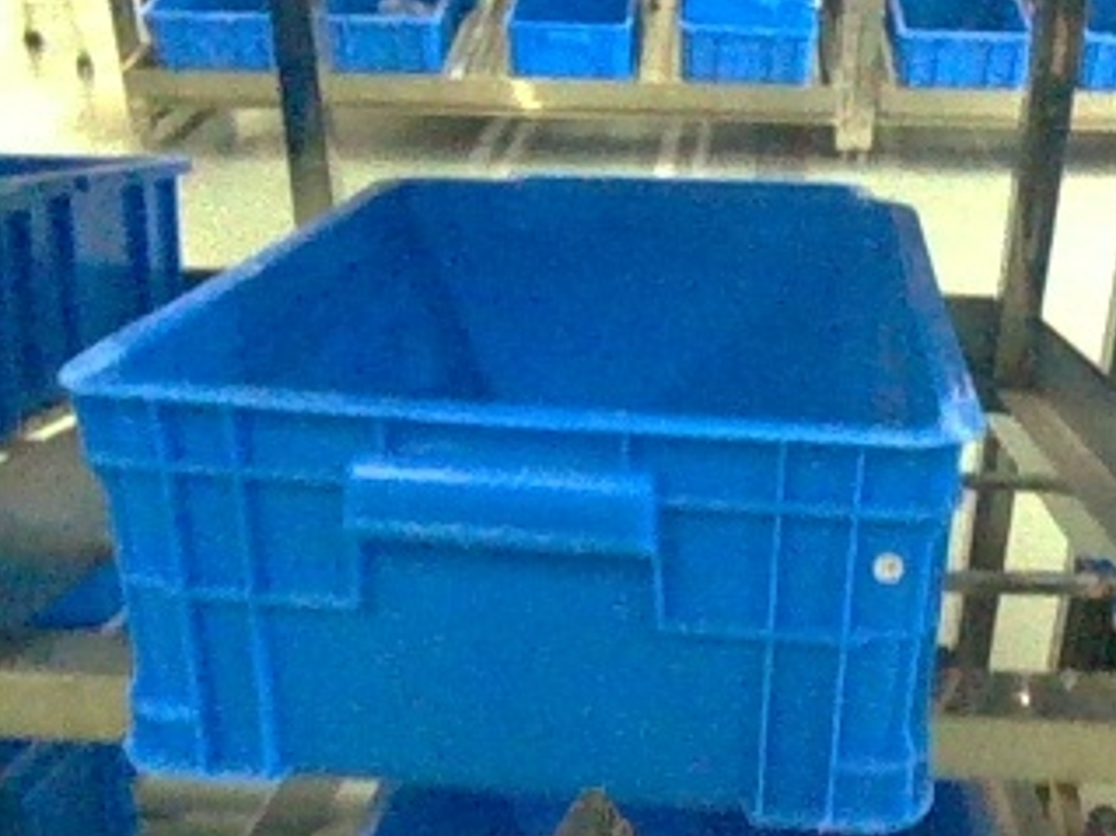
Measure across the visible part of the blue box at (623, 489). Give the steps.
Physical span ≈ 30.6 cm
Endpoints: (86, 443), (950, 518)
Span in the image = √((950 − 86)² + (518 − 443)²) = 867 px
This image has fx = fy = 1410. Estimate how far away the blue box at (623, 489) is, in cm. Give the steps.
Distance = focal length × physical span ÷ span in the image = 1410 × 30.6 ÷ 867 = 49.8 cm
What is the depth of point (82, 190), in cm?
110.2
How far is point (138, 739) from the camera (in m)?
0.552
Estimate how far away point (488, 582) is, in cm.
50.0
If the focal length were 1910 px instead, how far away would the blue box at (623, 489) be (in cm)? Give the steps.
Distance = focal length × physical span ÷ span in the image = 1910 × 30.6 ÷ 867 = 67.4 cm
